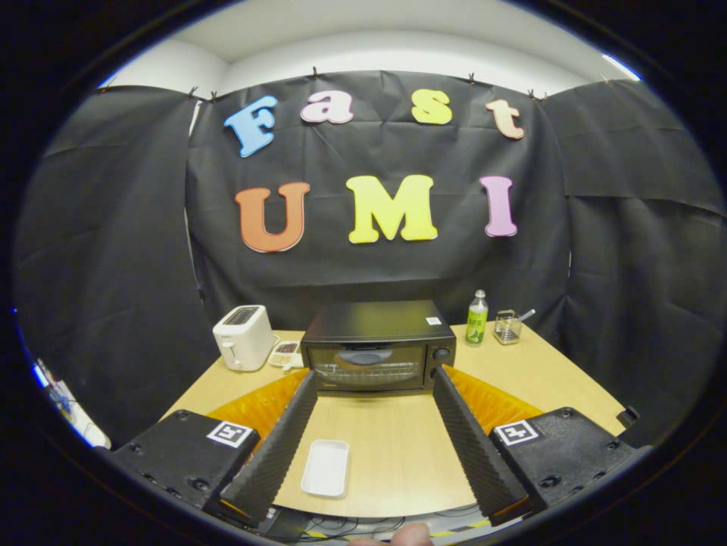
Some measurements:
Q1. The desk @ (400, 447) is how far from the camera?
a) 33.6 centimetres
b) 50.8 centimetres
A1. a)

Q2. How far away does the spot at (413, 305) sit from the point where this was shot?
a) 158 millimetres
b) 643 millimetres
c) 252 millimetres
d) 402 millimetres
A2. b)

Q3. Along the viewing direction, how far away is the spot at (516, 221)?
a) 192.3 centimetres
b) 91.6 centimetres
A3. b)

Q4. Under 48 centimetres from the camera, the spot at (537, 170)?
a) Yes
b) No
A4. b)

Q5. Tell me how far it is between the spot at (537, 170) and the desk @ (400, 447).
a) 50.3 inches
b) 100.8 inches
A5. a)

